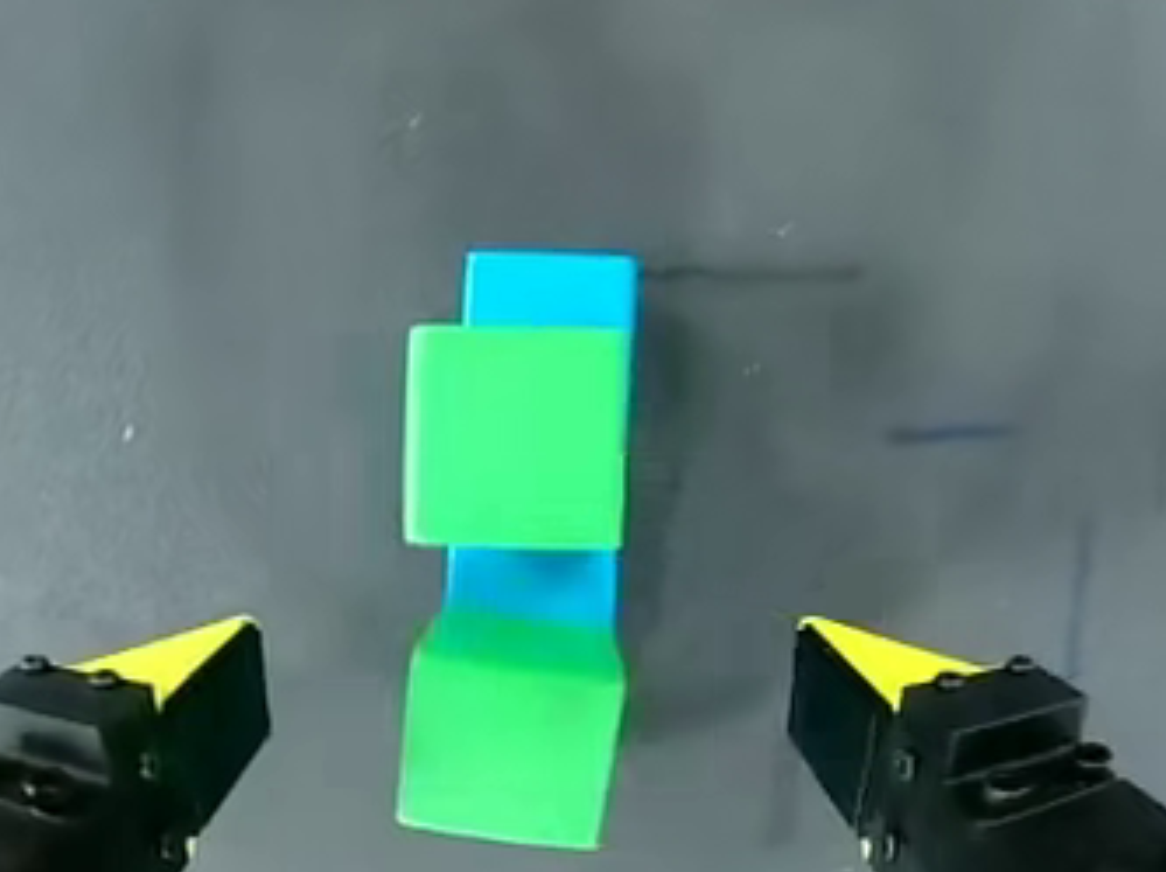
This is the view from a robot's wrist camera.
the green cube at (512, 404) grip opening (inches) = 1.2
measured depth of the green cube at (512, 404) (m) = 0.099
